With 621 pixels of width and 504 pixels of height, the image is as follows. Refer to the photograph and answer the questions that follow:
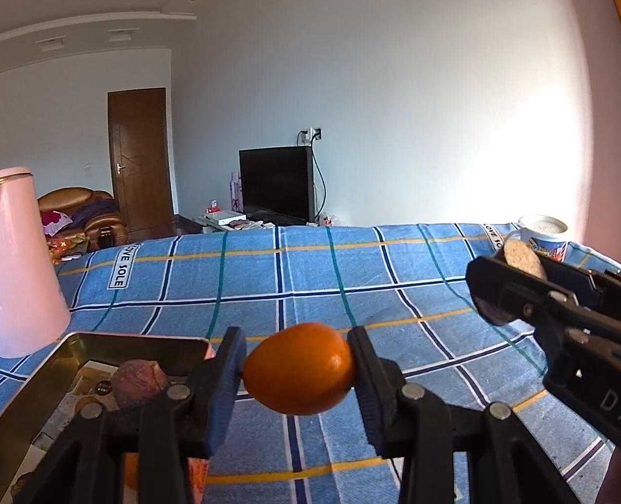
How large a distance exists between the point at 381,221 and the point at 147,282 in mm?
1345

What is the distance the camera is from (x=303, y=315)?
33.7cm

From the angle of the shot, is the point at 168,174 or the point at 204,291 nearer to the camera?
the point at 204,291

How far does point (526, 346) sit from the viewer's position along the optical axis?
0.240 metres

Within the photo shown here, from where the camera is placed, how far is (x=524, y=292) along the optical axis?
0.092m

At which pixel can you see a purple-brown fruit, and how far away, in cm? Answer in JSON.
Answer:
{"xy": [139, 381], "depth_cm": 16.3}

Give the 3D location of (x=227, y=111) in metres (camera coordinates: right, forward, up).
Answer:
(-0.757, 2.508, 1.318)

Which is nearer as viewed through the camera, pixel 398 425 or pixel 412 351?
pixel 398 425

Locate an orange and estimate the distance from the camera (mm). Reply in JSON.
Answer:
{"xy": [299, 374], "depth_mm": 90}

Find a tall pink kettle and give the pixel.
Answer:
(10, 266)

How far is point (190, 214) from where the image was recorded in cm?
384.6

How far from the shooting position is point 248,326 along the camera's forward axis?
313 mm

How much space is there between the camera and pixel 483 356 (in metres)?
0.245

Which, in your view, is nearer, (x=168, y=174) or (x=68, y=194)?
(x=68, y=194)

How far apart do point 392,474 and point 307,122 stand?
1901 millimetres

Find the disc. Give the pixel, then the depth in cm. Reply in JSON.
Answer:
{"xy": [523, 259], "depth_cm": 11.4}

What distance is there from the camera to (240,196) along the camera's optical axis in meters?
2.368

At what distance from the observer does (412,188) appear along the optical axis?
137.1 centimetres

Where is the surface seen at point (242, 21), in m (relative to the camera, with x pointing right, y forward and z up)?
(-0.563, 2.010, 2.029)

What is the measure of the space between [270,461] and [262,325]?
6.67 inches

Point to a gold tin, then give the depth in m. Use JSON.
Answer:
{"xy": [133, 337], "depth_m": 0.211}

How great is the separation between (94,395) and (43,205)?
12.356ft
